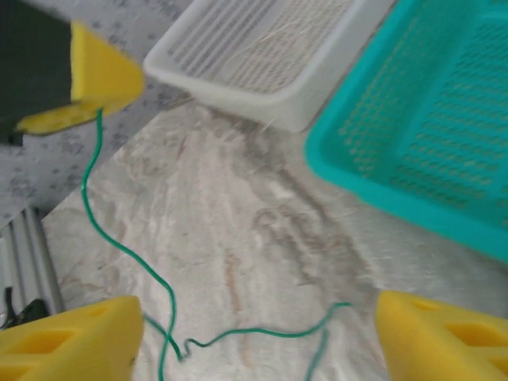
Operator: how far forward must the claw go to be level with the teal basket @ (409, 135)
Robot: Approximately 253 mm.
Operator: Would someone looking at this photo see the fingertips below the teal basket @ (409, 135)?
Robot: Yes.
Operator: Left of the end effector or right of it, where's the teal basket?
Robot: Right.
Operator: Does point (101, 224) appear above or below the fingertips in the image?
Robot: Above.
